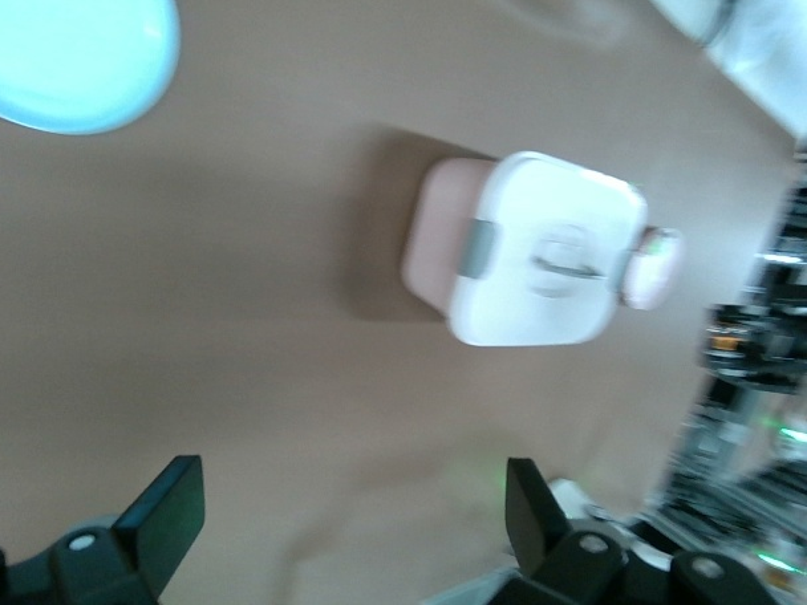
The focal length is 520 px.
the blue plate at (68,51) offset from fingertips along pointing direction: 11 inches.
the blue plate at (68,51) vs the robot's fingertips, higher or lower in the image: Higher.
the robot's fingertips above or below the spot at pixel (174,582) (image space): Above.
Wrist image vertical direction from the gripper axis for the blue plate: Up.
